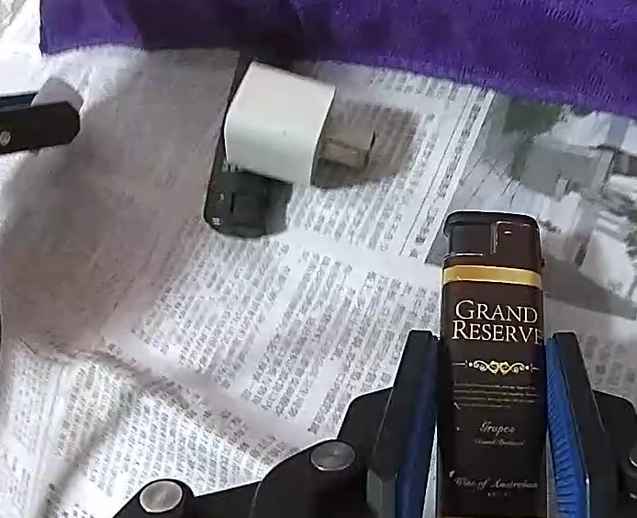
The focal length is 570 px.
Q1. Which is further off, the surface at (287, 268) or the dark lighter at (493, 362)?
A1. The surface at (287, 268).

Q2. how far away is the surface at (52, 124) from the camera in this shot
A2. About 22.2 cm.

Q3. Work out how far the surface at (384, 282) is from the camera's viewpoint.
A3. About 15.9 cm.

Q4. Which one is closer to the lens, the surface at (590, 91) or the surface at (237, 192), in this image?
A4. The surface at (590, 91).

